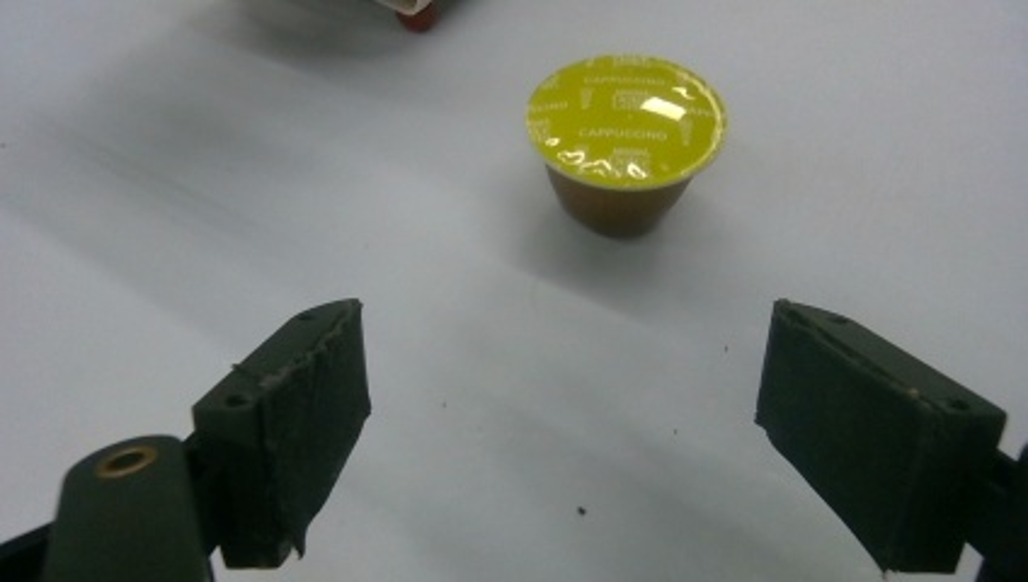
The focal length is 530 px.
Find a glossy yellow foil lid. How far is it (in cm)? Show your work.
Pixel: (626, 120)
Edge pixels: (527, 122), (726, 122)
Apparent size = 726 - 527 = 199 px
Real size ~ 5.2 cm
Depth = focal length * real size / apparent size = 530 * 5.2 / 199 = 13.8 cm
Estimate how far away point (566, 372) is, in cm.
14.2
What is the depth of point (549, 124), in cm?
14.1
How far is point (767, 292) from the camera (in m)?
0.152
